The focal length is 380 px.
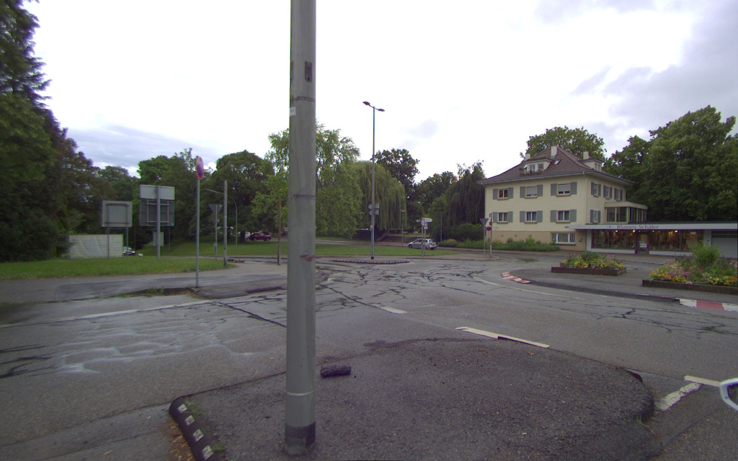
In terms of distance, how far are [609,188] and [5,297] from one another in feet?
190

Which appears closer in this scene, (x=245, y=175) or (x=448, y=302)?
(x=448, y=302)

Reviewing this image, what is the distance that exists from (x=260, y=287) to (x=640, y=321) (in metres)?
8.63

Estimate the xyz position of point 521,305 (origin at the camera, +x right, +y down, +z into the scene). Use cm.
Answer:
(325, 150, 819)

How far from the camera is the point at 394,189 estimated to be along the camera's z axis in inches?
2775

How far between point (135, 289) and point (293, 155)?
9.66 m

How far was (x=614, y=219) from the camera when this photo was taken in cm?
4705

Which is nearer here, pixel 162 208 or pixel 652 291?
pixel 652 291

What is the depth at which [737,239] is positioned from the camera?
34713mm

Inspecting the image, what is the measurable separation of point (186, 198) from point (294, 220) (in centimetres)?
7177

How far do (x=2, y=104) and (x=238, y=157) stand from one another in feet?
172

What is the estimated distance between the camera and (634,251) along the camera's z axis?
37.5m

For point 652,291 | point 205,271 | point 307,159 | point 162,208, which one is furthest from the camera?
point 162,208

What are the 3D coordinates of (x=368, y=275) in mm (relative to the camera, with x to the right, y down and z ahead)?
(-118, 1547, 14564)

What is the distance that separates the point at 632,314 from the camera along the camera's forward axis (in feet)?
25.7

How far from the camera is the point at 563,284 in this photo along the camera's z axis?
481 inches

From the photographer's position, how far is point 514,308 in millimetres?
7878

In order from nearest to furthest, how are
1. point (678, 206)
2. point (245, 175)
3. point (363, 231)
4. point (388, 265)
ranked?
point (388, 265)
point (678, 206)
point (245, 175)
point (363, 231)

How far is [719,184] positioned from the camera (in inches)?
1792

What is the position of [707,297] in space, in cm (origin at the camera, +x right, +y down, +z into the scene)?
(842, 154, 950)

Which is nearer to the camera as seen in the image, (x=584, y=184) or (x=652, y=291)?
(x=652, y=291)

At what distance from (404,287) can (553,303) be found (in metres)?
3.89

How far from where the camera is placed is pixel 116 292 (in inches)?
376
